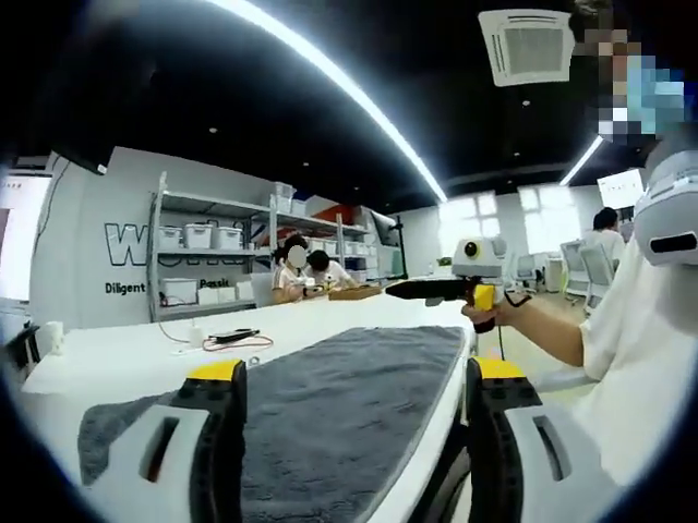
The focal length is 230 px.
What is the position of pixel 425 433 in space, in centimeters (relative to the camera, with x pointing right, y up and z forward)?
(6.2, -14.8, 15.3)

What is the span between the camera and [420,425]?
0.165 m

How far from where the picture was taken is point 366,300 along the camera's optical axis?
42.62 inches

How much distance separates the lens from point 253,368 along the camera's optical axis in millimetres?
347

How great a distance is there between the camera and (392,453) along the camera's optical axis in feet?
0.434

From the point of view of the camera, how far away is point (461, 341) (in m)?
0.349

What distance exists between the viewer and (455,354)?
0.304 m

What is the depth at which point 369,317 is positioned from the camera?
69.0 cm

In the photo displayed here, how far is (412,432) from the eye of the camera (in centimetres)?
15.7

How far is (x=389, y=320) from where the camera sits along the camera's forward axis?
60.7 cm
